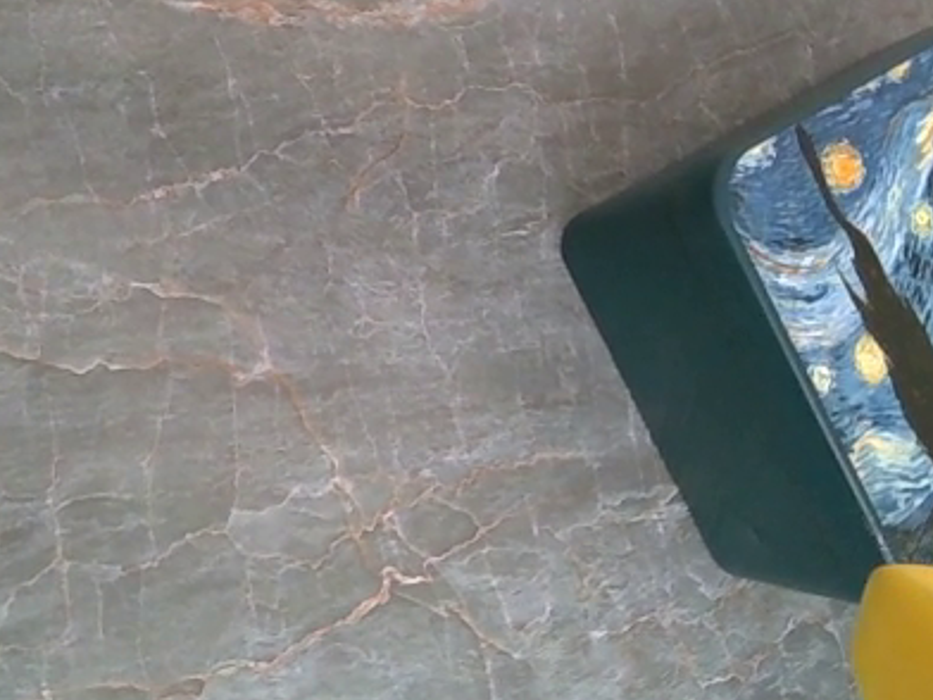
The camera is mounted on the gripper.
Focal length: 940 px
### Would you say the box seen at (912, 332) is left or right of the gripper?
Right, no doubt.

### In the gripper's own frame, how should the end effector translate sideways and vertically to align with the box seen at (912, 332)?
You'd move 12.8 centimeters right and 4.3 centimeters down.

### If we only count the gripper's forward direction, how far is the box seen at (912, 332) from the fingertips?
13.0 centimeters ahead.

